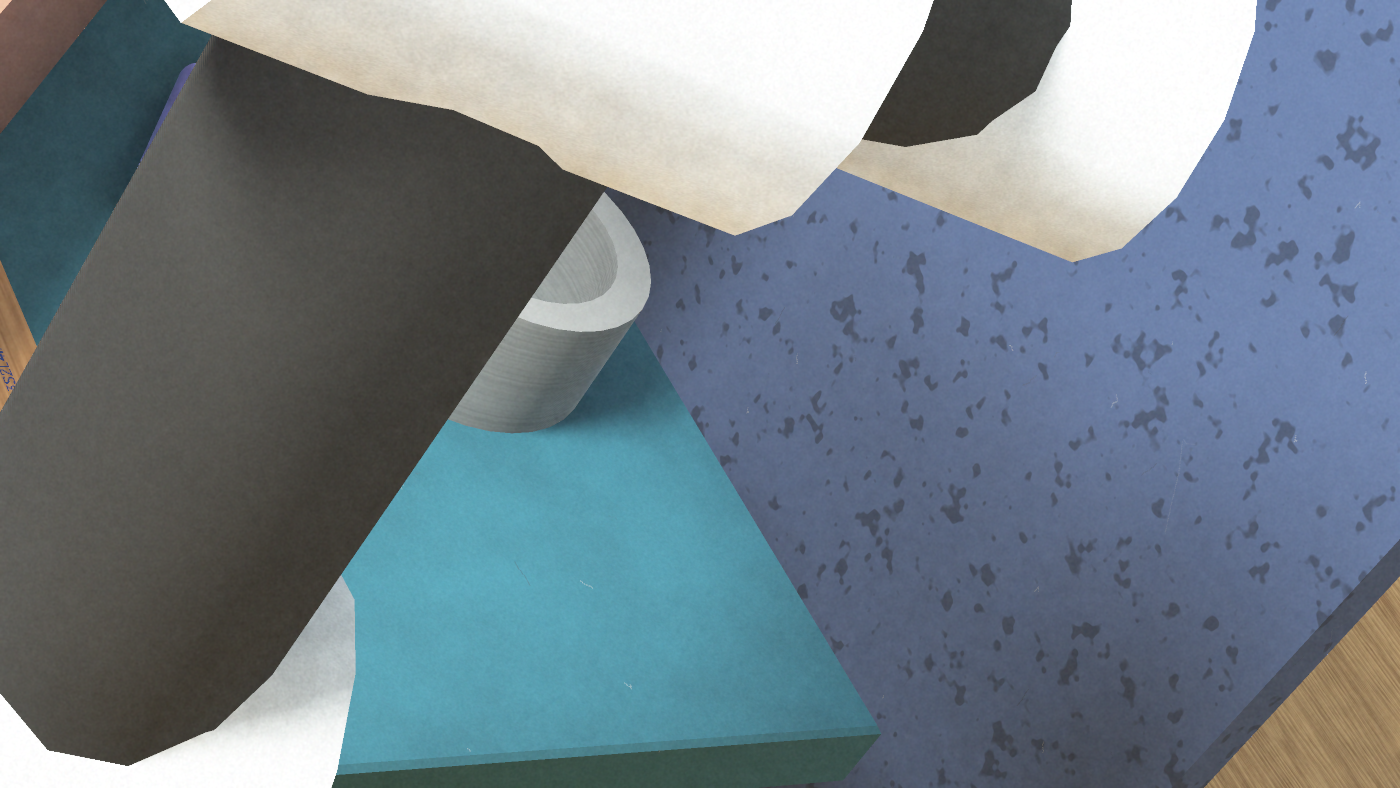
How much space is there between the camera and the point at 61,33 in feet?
3.37

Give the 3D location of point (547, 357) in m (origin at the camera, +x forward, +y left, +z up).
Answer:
(1.027, 0.049, 0.012)

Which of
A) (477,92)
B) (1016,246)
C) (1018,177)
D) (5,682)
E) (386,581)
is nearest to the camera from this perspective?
(477,92)

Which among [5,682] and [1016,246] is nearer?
[5,682]

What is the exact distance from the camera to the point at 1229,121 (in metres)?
1.14

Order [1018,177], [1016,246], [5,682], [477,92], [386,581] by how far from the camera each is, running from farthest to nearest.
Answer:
[1016,246]
[386,581]
[1018,177]
[5,682]
[477,92]

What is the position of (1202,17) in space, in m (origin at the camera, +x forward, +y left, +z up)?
(0.753, -0.119, 0.089)

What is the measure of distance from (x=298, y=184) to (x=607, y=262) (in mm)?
508

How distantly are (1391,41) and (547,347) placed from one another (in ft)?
1.02

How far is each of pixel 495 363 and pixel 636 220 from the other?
377 mm

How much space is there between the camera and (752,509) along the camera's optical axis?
133.2 cm

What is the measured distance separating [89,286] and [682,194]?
0.412ft

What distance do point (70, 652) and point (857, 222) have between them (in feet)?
2.25

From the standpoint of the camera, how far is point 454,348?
59.5cm

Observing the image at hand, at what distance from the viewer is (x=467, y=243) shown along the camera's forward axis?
57.0 centimetres

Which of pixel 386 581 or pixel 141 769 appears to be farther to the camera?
pixel 386 581

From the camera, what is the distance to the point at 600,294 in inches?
42.00

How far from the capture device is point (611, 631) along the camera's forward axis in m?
1.00

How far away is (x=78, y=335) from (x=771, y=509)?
2.384 ft

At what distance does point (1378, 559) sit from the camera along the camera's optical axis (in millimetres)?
1091

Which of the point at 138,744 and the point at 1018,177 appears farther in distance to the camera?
the point at 1018,177

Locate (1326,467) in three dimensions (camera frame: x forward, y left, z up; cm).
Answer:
(110.8, -21.8, -2.6)

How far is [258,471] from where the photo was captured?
0.60 metres
